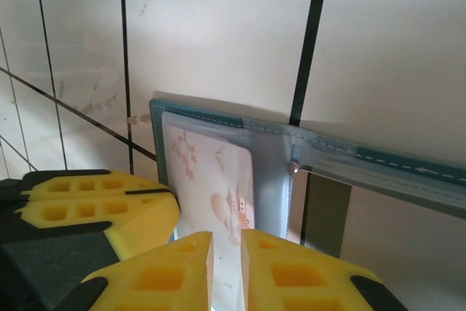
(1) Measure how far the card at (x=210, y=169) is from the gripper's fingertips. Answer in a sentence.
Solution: Measured from the fingertips, the card at (x=210, y=169) is 1.6 inches away.
